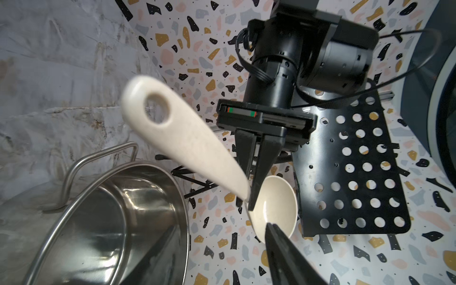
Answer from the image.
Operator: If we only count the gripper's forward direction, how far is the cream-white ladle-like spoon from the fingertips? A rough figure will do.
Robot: Around 10 cm forward.
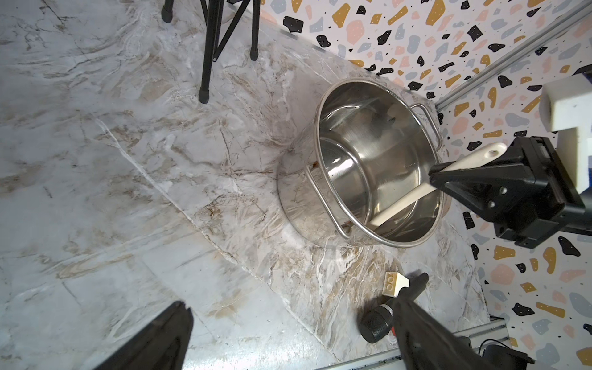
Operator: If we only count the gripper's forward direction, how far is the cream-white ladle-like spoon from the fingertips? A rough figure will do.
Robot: Around 14 cm forward.
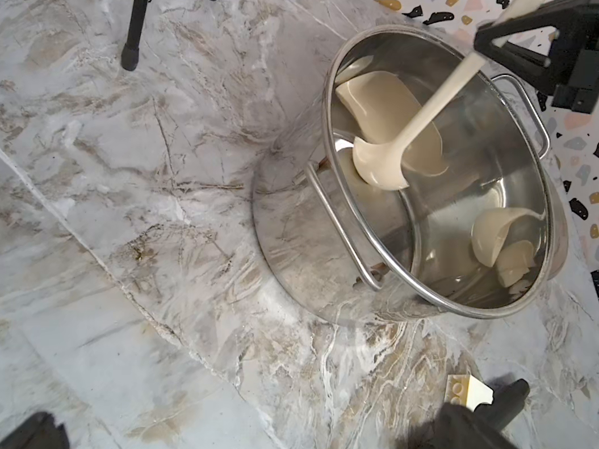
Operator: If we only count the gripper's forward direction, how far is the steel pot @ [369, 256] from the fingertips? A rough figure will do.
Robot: Around 18 cm forward.
